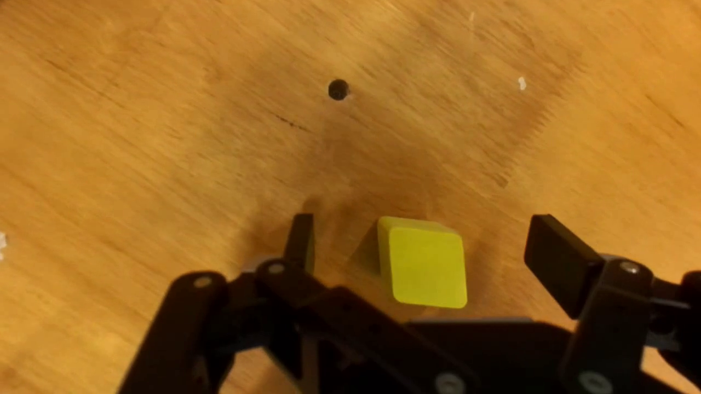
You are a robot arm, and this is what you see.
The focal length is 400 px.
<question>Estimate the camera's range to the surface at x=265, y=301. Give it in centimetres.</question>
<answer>10.9 centimetres.</answer>
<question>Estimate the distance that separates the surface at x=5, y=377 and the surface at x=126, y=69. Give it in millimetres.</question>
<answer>150 millimetres.</answer>
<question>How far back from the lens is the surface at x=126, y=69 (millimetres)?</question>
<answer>186 millimetres.</answer>
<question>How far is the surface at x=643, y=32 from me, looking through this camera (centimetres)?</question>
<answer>20.6 centimetres.</answer>
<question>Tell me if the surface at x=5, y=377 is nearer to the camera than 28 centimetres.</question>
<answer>Yes.</answer>
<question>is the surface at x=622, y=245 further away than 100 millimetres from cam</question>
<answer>Yes.</answer>
